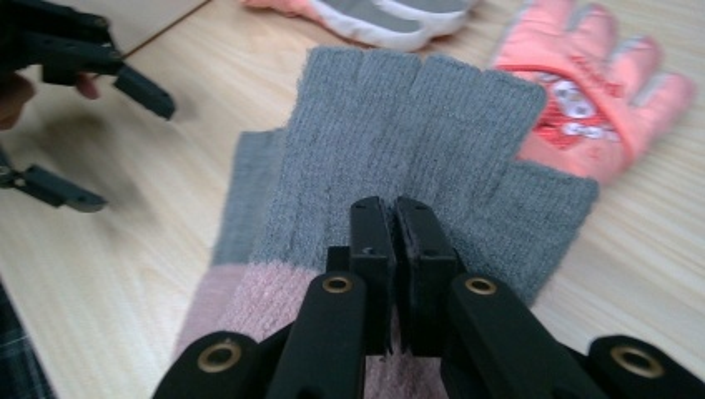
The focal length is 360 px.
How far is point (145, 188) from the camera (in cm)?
25.0
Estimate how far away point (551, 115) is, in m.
0.186
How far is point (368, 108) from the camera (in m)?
0.142
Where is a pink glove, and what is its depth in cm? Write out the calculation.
Pixel: (617, 103)
Opposite edges: (504, 45), (650, 140)
Apparent size = sqrt((650 - 504)^2 + (140 - 45)^2) = 174 px
Real size ≈ 9.2 cm
Distance = focal length * real size / apparent size = 360 * 9.2 / 174 = 19.0 cm
